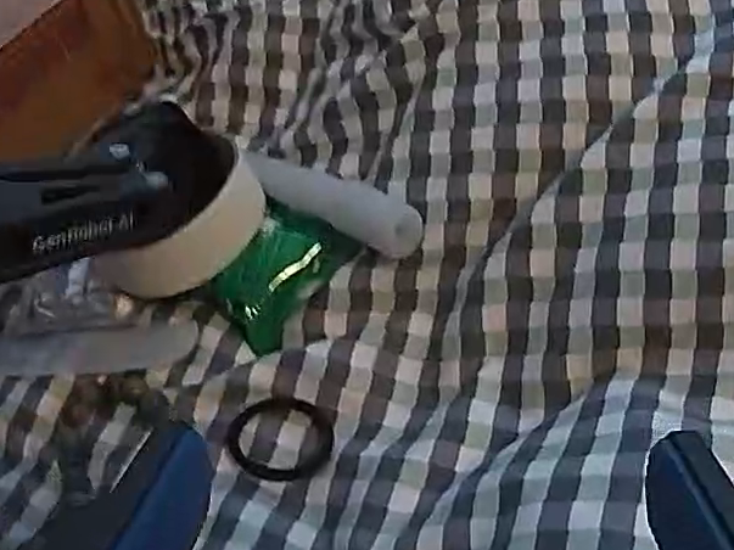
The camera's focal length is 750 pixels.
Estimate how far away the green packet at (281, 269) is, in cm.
32.6
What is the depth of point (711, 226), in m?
0.25
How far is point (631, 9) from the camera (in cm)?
29.8
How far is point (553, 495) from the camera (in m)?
0.21
